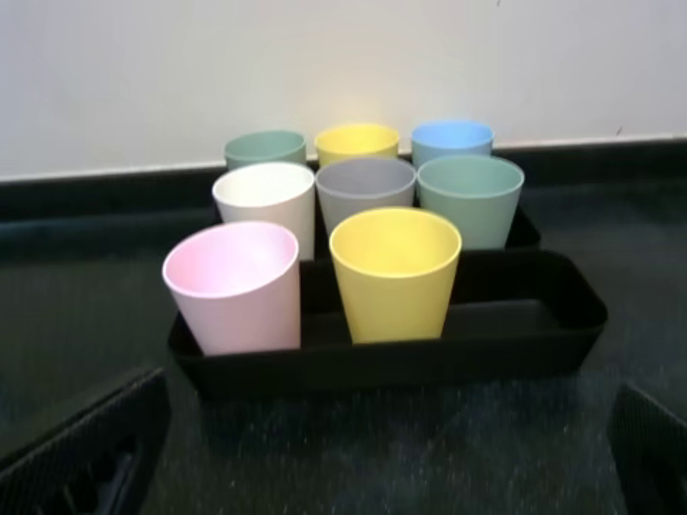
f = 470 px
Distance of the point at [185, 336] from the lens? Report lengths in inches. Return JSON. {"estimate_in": 11.4}
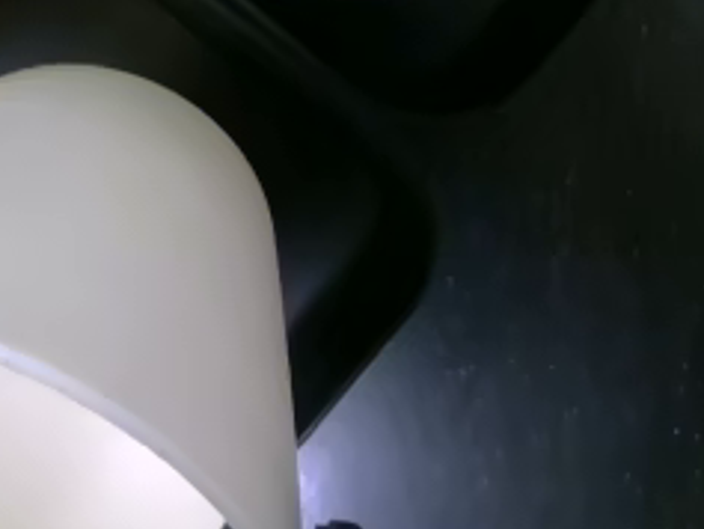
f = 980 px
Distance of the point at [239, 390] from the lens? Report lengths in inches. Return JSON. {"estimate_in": 3.4}
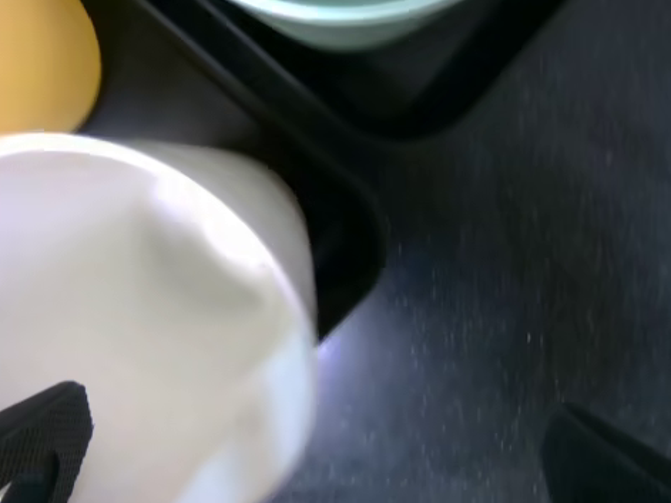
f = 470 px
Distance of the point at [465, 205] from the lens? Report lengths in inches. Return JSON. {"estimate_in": 6.2}
